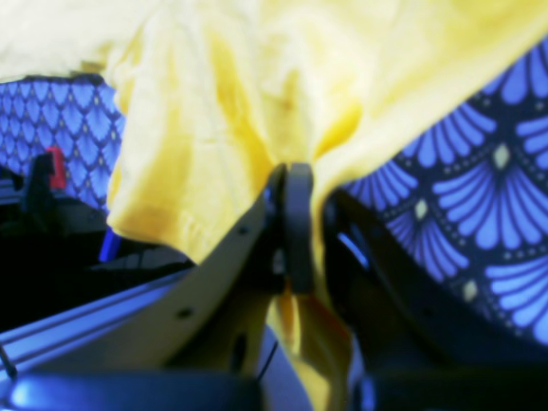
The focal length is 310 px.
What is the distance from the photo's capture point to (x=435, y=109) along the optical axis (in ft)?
0.270

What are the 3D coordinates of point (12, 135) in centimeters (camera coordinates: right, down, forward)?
(-26.0, -7.1, 34.4)

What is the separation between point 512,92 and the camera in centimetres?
7.3

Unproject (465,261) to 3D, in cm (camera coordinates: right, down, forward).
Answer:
(5.6, 1.7, 8.6)

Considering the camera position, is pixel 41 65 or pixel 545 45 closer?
pixel 545 45

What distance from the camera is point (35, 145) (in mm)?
312

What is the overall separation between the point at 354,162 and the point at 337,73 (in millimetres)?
30

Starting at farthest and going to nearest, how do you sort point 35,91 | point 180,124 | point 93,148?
point 35,91, point 93,148, point 180,124

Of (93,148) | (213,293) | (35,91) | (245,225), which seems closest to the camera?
(213,293)

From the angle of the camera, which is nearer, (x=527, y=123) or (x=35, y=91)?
(x=527, y=123)

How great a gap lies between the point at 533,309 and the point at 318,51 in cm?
9.9

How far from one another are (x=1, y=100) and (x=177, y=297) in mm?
406

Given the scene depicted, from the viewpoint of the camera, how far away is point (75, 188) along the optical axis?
0.889 ft

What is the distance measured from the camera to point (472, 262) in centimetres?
8.4

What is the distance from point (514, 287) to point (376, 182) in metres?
0.048

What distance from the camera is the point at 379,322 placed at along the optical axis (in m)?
0.068

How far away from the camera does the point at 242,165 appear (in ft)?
0.422

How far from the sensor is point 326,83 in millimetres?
102

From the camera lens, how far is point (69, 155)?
0.269 metres

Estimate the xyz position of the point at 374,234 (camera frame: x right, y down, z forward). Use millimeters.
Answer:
(27, 8, 80)

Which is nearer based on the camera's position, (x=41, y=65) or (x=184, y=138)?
(x=184, y=138)
